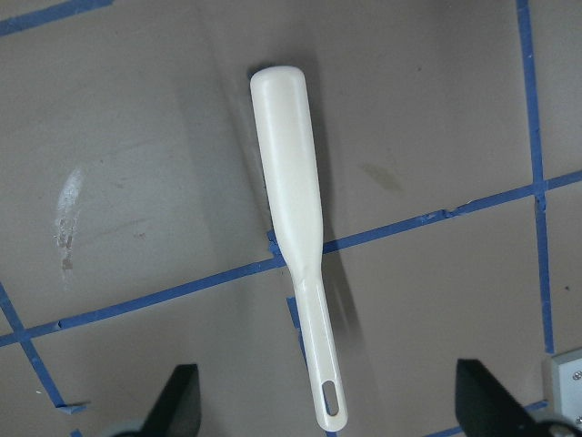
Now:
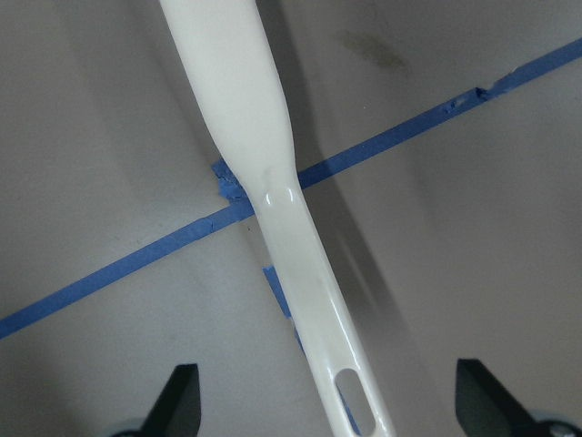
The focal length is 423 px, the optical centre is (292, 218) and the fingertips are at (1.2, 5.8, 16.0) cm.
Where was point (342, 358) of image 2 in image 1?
[328, 374]
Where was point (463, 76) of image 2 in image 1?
[436, 201]
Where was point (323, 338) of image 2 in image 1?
[319, 362]
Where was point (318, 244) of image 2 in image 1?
[326, 312]
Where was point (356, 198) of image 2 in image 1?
[351, 266]
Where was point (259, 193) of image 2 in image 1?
[299, 278]
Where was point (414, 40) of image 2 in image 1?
[410, 175]
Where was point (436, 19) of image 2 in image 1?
[427, 164]
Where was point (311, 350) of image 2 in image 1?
[311, 366]
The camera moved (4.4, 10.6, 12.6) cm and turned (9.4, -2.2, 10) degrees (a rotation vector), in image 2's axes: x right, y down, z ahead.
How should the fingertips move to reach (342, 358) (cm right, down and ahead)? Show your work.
In image 1: (328, 374)
Lens distortion: small
Corrected for the turn = (328, 374) rotated by (-9.4, 2.2, -10) degrees = (383, 448)
Shift in y = 448 - 358 = 90 px
Pixels from centre = 448 - 218 = 230 px
Depth = (focal length * move down - pixels from centre * move ahead) / shift = (423 * 10.6 - 230 * 12.6) / 90 = (4483.8 - 2898) / 90 = 1585.8 / 90 = 17.6 cm
Right of the camera = (x - centre x) * depth / focal length = (342 - 292) * 17.6 / 423 = 2.1 cm
Down from the camera = (y - centre y) * depth / focal length = (358 - 218) * 17.6 / 423 = 5.8 cm
From the fingertips = (right, down, depth) - fingertips = (2.1, 5.8, 17.6) - (1.2, 5.8, 16.0) = (0.9, 0.0, 1.6) cm
Would closing now pinch that exact spot? no
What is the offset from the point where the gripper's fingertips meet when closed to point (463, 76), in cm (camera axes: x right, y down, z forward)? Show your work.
In image 1: (436, 201)
Lens distortion: small
Corrected for the turn = (436, 201) rotated by (-9.4, 2.2, -10) degrees = (455, 244)
Shift in y = 244 - 76 = 168 px
Pixels from centre = 244 - 218 = 26 px
Depth = (focal length * move down - pixels from centre * move ahead) / shift = (423 * 10.6 - 26 * 12.6) / 168 = (4483.8 - 327.6) / 168 = 4156.2 / 168 = 24.7 cm
Right of the camera = (x - centre x) * depth / focal length = (463 - 292) * 24.7 / 423 = 10.0 cm
Down from the camera = (y - centre y) * depth / focal length = (76 - 218) * 24.7 / 423 = -8.3 cm
From the fingertips = (right, down, depth) - fingertips = (10.0, -8.3, 24.7) - (1.2, 5.8, 16.0) = (8.8, -14.1, 8.7) cm
Would closing now pinch that exact spot? no
